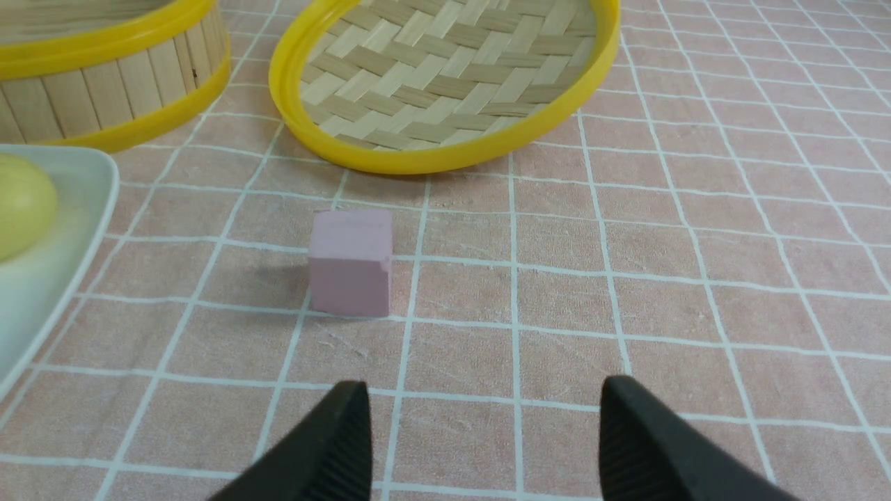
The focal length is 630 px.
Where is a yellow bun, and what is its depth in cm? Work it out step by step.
Location: (21, 205)
Endpoints: (28, 161), (28, 248)
Apparent span = 248 − 161 = 87 px
True span ≈ 4.0 cm
Depth = focal length × true span ÷ apparent span = 630 × 4.0 ÷ 87 = 29.0 cm
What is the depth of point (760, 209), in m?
0.364
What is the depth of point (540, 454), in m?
0.241
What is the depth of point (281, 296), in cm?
29.2
